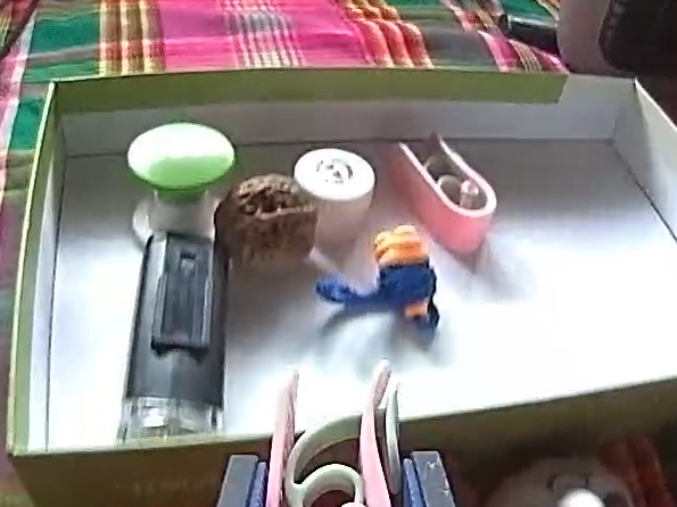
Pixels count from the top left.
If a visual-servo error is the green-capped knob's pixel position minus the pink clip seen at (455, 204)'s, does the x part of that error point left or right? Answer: Left
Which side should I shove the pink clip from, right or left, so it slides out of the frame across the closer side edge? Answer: Left
